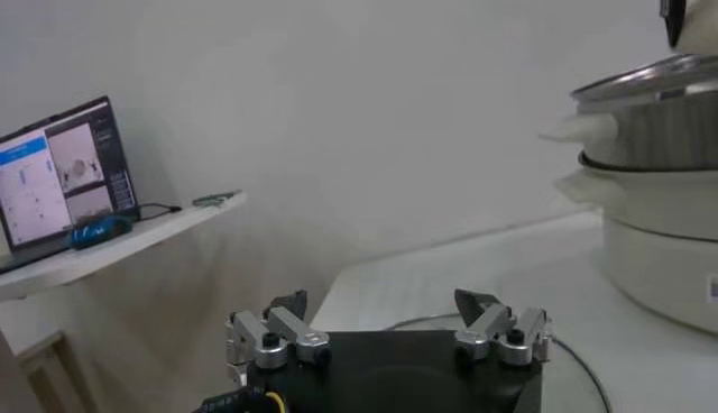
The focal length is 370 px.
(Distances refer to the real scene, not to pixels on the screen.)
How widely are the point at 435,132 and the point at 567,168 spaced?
0.775ft

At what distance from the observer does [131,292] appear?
2.941 ft

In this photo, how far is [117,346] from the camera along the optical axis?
94.5cm

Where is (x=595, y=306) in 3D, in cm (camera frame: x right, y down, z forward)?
(24.7, 10.3, 38.7)

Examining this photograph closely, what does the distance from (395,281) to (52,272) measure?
1.432 ft

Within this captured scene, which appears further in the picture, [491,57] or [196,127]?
[196,127]

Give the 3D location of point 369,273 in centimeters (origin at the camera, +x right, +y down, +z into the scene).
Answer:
(1.3, 11.5, 67.0)

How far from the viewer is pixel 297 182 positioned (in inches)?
29.45

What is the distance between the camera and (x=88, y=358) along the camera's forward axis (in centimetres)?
97.5

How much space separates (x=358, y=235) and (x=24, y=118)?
32.29 inches

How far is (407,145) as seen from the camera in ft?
2.250

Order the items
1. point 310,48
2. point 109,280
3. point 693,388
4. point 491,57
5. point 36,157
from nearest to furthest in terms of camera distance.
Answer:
point 693,388 → point 491,57 → point 310,48 → point 36,157 → point 109,280

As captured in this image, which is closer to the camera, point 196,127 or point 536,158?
point 536,158

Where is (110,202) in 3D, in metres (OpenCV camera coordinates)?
(-0.491, -0.014, 0.712)

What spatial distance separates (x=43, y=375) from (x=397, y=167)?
3.397ft

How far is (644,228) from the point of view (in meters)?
0.324

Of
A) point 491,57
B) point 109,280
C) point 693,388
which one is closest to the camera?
point 693,388

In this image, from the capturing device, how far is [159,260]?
33.90 inches

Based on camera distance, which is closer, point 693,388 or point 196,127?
point 693,388

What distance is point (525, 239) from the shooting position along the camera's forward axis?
0.607 meters

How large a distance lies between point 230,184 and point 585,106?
65.6 cm

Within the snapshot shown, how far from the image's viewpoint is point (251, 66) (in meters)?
0.710

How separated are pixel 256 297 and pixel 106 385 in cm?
55.3
